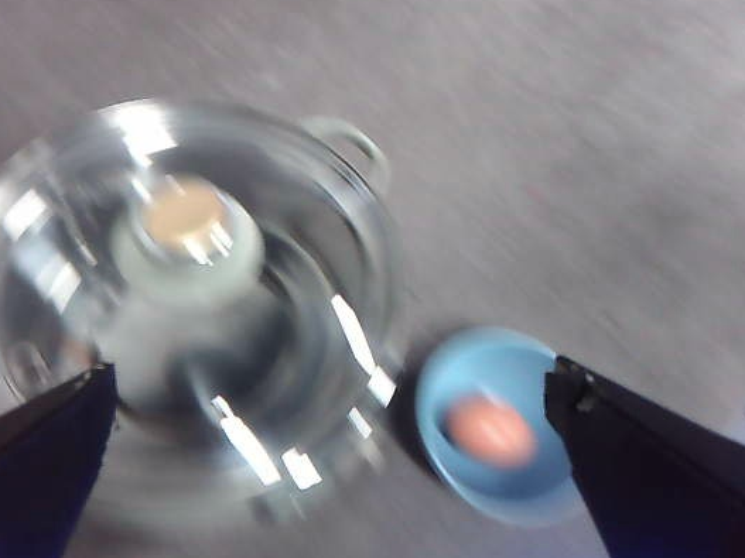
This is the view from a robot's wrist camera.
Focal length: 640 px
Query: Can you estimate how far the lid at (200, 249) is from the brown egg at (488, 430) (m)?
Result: 0.23 m.
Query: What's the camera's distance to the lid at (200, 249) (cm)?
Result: 31 cm.
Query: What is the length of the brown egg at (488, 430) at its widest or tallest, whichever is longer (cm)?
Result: 6 cm.
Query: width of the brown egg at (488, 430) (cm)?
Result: 4 cm.
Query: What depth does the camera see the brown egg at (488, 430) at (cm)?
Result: 42 cm.
